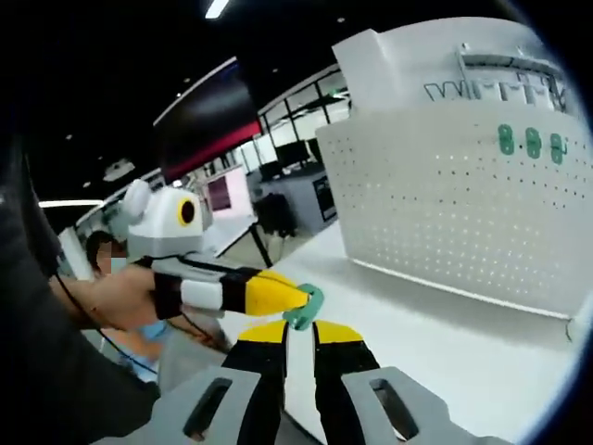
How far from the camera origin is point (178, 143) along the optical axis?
67.8 centimetres

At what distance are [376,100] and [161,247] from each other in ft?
9.39

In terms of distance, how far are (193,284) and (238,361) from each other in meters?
0.09

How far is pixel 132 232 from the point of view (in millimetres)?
129

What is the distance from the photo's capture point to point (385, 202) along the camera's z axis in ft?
1.23

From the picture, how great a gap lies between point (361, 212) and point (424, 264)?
18.9cm

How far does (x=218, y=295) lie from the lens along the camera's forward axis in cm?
12.9

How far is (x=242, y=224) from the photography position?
2.579 ft

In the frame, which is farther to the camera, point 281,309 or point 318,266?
point 318,266

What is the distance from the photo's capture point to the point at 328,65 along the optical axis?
8.829ft

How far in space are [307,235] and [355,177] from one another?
2397mm

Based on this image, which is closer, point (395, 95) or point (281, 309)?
point (281, 309)

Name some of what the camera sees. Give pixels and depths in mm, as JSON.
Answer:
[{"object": "white pegboard", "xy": [463, 213], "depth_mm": 248}, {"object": "green hook", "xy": [305, 307], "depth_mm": 144}]

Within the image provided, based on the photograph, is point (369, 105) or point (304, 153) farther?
point (304, 153)

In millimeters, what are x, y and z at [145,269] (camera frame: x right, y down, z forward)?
(-136, 35, 131)

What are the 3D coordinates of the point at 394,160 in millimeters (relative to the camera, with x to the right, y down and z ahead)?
(171, -126, 313)

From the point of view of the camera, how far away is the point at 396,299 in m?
0.37

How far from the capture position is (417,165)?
11.12 inches
